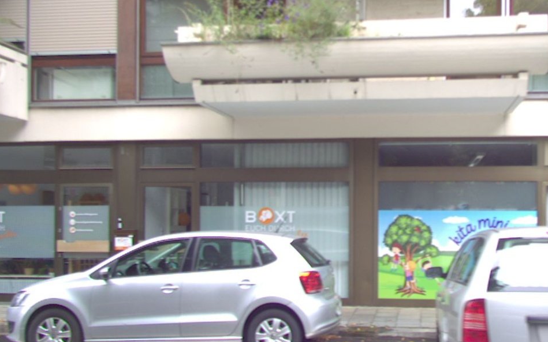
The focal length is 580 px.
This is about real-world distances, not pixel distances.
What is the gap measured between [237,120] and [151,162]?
205 centimetres

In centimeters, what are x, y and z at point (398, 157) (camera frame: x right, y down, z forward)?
(272, -29, 1230)

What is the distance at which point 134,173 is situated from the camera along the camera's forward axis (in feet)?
34.7

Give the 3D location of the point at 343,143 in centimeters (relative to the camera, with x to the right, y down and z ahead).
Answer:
(121, -46, 986)

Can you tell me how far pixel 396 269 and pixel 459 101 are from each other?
9.51ft

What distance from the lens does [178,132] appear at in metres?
10.3

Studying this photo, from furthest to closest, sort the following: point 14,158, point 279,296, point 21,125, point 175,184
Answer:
point 14,158 > point 21,125 > point 175,184 > point 279,296

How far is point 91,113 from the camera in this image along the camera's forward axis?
35.4ft

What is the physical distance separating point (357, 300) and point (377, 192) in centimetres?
180

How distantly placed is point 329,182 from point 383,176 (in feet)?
3.02

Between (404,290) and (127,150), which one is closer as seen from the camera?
(404,290)

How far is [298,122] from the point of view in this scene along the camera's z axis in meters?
9.82

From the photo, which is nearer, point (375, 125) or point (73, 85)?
point (375, 125)

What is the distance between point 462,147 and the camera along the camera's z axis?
410 inches

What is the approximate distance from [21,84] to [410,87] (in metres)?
6.82

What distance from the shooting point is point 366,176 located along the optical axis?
9554mm

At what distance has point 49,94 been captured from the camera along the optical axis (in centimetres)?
1153

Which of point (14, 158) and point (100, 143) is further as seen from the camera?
point (14, 158)

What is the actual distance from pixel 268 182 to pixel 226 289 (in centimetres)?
386

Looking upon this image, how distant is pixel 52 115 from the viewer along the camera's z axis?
36.1ft

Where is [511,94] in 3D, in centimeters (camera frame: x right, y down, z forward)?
(329, -105, 767)

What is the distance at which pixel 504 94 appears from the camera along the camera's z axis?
769 cm

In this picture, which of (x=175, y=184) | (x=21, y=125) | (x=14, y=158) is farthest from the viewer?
(x=14, y=158)
